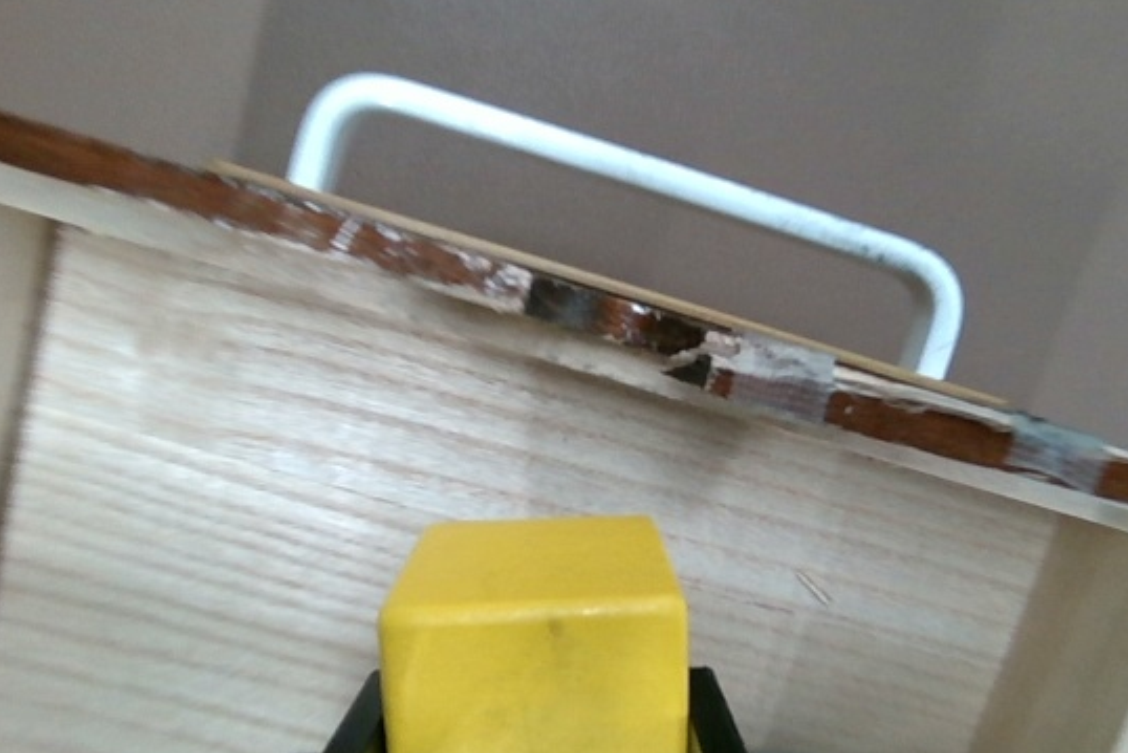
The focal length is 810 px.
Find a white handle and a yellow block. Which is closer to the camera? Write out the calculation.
White handle: pixel (355, 93), depth ≈ 18.1 cm
Yellow block: pixel (533, 636), depth ≈ 13.6 cm
Comparison: 13.6 < 18.1
Closer: yellow block
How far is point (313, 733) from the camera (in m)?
0.241
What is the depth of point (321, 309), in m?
0.221
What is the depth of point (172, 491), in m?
0.224
